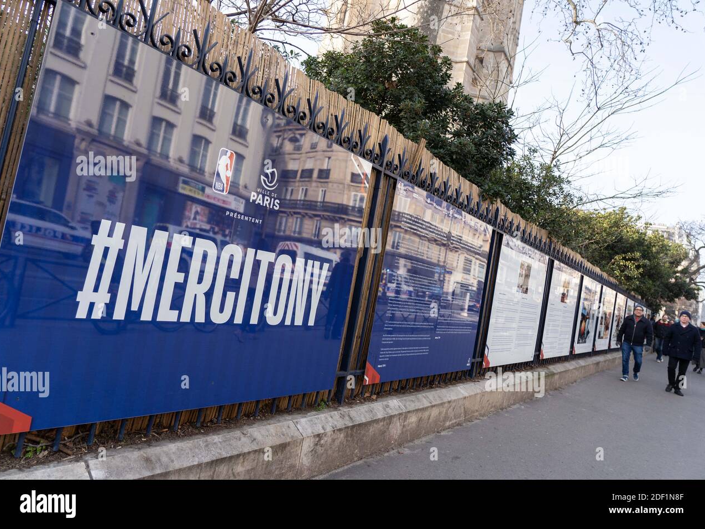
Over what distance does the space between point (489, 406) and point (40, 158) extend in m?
6.31

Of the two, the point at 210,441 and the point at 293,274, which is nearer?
the point at 210,441

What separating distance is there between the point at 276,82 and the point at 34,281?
2074 millimetres

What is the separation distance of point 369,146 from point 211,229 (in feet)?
6.70

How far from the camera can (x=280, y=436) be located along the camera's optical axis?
357 cm

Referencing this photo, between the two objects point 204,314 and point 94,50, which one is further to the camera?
point 204,314

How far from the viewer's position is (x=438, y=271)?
19.0ft

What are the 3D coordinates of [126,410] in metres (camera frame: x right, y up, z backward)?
(-1.29, -0.84, -2.84)

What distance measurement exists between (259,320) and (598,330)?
14718 millimetres

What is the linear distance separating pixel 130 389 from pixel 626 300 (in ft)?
70.5

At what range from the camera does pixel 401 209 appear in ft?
16.4

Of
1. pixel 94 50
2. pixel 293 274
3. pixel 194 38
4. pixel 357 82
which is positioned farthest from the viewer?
pixel 357 82

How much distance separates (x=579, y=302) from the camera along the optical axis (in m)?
12.8

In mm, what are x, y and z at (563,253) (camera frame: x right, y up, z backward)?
(4574, 233, -10805)

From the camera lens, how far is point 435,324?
5.90 metres

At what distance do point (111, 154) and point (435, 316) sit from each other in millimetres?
4172

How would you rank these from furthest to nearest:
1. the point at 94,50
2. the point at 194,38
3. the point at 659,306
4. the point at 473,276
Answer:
the point at 659,306 > the point at 473,276 > the point at 194,38 > the point at 94,50

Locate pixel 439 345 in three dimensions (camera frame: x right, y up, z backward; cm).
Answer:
(106, -99, -605)

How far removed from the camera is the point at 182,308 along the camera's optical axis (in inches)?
119

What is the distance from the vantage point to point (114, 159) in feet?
8.35

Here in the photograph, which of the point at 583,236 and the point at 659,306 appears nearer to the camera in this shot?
the point at 583,236

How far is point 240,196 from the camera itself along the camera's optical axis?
324cm

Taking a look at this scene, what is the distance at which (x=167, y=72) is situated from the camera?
281 cm
